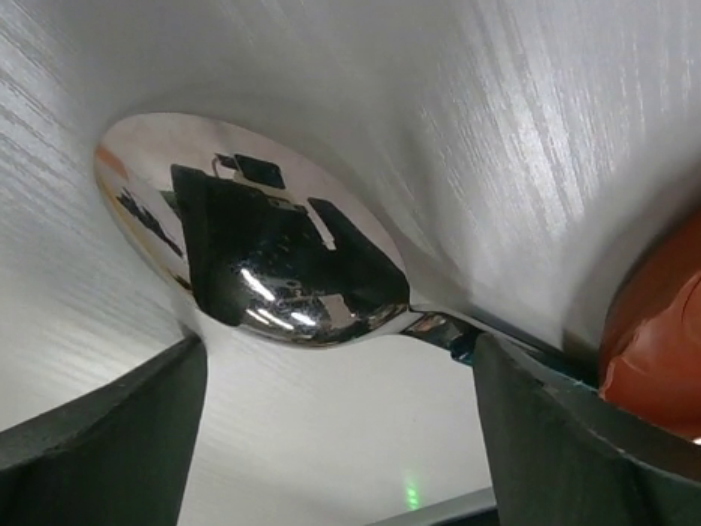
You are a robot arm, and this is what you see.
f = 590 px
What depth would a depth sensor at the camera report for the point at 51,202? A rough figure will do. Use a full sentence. The point at 51,202 is at a depth of 103 millimetres.
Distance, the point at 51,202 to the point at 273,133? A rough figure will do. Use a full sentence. Between the point at 51,202 and the point at 273,133, the distance is 41 millimetres.
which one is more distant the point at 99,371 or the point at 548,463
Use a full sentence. In terms of distance to the camera, between the point at 99,371 and the point at 548,463 the larger belongs to the point at 99,371.
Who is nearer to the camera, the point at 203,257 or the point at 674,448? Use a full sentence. In the comparison between the point at 203,257 and the point at 674,448, the closer to the camera is the point at 674,448.
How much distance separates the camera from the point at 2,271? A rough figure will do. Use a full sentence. In this image, the depth of the point at 2,271 is roughly 114 millimetres.
